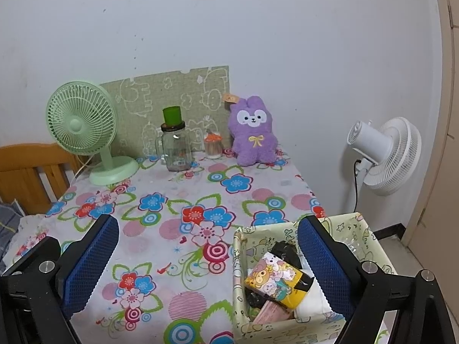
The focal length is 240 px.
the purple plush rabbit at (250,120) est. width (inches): 5
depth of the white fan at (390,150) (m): 0.61
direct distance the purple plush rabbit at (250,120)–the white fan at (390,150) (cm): 50
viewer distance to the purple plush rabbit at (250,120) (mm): 691
